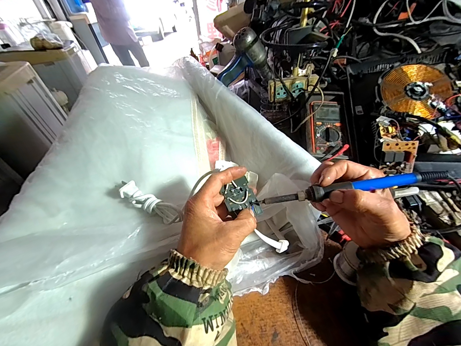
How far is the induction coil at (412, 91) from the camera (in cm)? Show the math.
Edges: (379, 91), (453, 91)
Actual size across the line of sight ≈ 16.6 cm
Size in pixels = 453 - 379 = 74 px
Focal length ≈ 200 px
Distance from the camera = focal length × actual size / size in pixels = 200 × 16.6 / 74 = 44.9 cm
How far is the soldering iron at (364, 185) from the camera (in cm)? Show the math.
Edges: (260, 201), (447, 176)
Actual size across the line of sight ≈ 22.8 cm
Size in pixels = √((447 - 260)² + (201 - 176)²) = 189 px
Distance from the camera = focal length × actual size / size in pixels = 200 × 22.8 / 189 = 24.1 cm
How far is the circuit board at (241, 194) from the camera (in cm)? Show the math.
Edges: (239, 178), (256, 215)
Actual size across the line of sight ≈ 5.6 cm
Size in pixels = √((256 - 239)² + (215 - 178)²) = 41 px
Distance from the camera = focal length × actual size / size in pixels = 200 × 5.6 / 41 = 27.3 cm
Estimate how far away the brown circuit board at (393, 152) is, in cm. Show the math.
Edges: (381, 150), (417, 150)
Actual size across the line of sight ≈ 7.1 cm
Size in pixels = 417 - 381 = 36 px
Distance from the camera = focal length × actual size / size in pixels = 200 × 7.1 / 36 = 39.4 cm
